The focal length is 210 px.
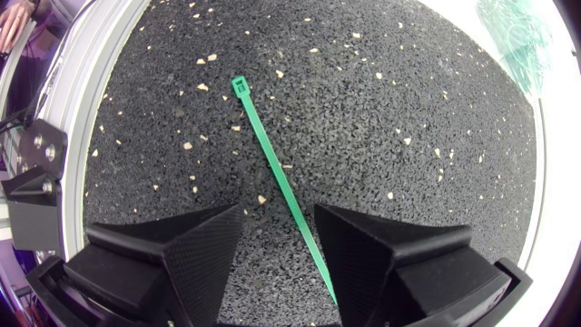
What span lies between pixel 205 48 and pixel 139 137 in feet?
0.256

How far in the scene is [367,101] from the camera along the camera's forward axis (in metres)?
0.125

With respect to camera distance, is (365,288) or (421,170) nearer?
(365,288)

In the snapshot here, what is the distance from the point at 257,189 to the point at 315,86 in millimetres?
73

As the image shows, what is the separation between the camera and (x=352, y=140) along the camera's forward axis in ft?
0.403

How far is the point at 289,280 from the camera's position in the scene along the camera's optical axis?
4.50 inches

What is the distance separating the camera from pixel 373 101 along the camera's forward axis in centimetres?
12.6

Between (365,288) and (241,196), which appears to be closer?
(365,288)

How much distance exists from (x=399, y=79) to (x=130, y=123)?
0.658 ft

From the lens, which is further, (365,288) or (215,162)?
(215,162)

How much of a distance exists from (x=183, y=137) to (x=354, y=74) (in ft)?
0.392

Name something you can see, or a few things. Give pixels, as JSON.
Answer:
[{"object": "green cable tie", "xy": [270, 159]}]

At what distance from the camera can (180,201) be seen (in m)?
0.117

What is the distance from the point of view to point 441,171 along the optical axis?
0.123 meters

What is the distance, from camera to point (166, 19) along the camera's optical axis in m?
0.127

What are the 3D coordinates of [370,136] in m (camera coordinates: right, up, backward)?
(0.057, 0.011, -0.124)

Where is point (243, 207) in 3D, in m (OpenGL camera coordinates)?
(-0.023, -0.032, -0.118)

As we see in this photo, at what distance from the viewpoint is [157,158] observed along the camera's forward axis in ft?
0.388
